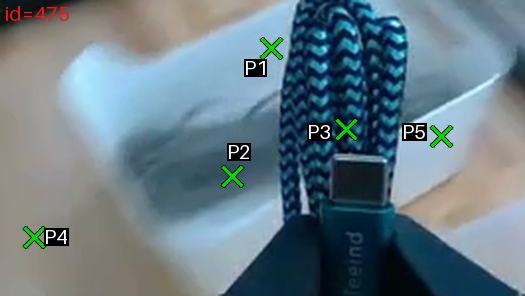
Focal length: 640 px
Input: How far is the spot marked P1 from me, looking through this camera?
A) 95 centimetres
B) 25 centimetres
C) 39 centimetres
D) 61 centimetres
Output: C) 39 centimetres
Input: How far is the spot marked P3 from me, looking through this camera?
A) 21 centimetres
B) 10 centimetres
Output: B) 10 centimetres
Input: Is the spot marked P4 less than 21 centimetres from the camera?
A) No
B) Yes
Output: A) No
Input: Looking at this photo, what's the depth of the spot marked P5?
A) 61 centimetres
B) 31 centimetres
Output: B) 31 centimetres
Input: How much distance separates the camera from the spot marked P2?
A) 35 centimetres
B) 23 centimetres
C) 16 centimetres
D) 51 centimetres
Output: A) 35 centimetres
